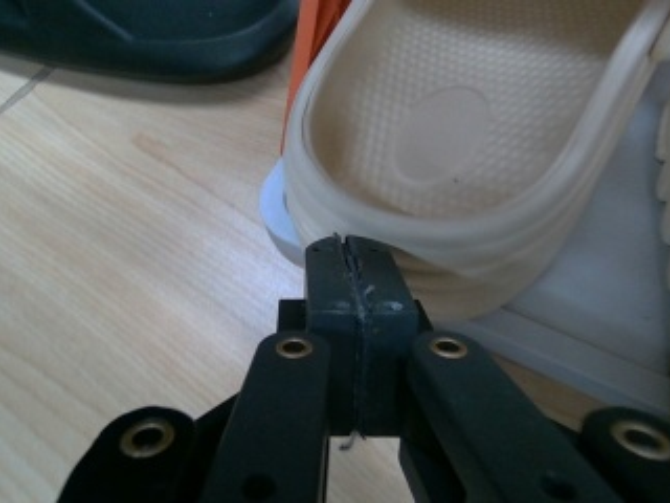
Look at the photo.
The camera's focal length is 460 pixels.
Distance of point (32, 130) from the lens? roughly 9 inches
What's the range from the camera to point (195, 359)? roughly 6 inches
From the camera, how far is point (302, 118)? roughly 5 inches
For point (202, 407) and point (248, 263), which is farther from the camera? point (248, 263)
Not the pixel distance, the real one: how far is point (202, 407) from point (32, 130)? roughly 7 inches
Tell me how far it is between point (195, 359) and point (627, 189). roughly 6 inches
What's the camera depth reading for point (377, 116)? roughly 5 inches
